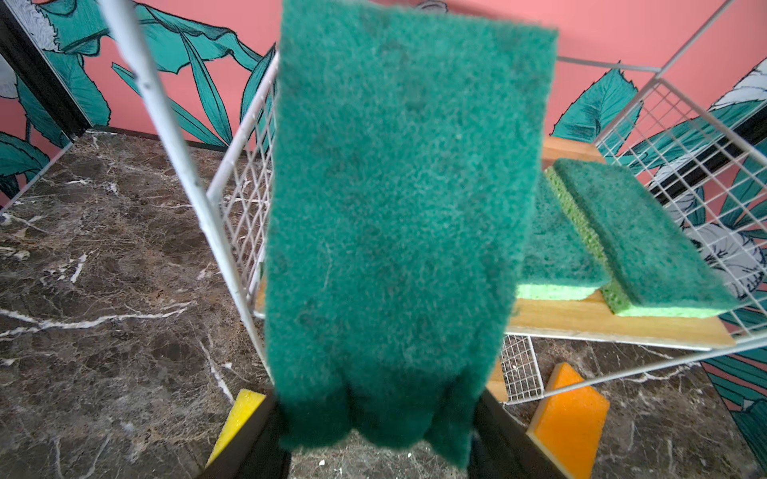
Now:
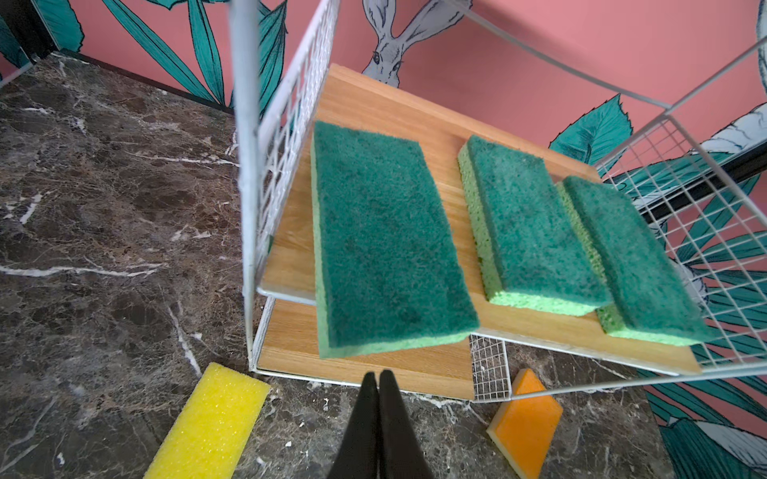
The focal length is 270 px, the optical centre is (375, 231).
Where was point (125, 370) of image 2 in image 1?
[167, 404]
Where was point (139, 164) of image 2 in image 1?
[164, 214]
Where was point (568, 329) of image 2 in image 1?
[570, 314]
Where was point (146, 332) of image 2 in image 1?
[182, 367]
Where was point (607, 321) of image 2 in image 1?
[613, 301]
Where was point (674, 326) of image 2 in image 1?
[687, 297]
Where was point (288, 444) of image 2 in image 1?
[321, 463]
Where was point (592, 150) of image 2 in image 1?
[601, 124]
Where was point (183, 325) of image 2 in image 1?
[214, 357]
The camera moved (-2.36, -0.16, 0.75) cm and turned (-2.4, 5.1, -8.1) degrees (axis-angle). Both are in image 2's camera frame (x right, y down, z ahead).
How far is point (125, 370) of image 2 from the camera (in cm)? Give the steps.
In image 1: (167, 404)
Lens distortion: small, but non-square pixels can throw off triangulation
Estimated depth: about 27.7 cm
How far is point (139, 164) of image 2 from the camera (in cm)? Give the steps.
In image 1: (164, 214)
Lens distortion: small
With the camera's turn undone = (164, 214) rotated by (2.4, -5.1, 8.1) degrees = (127, 167)
Shift in x = 127 - 139 = -12 px
Pixels from centre = 127 - 375 = -248 px
Depth = (focal length * move right - pixels from centre * move ahead) / shift = (270 * (-2.36) - (-248) * 0.75) / (-12) = (-637.2 - (-186)) / (-12) = -451.2 / (-12) = 37.6 cm
